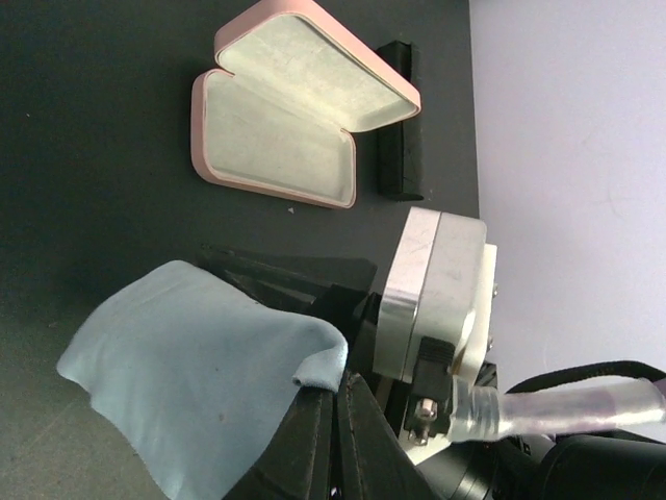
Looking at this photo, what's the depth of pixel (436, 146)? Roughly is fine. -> 57 cm
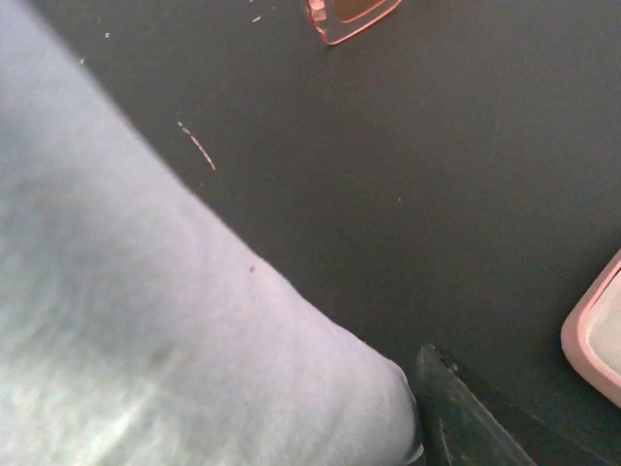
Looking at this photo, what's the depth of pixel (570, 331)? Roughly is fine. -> 13 cm
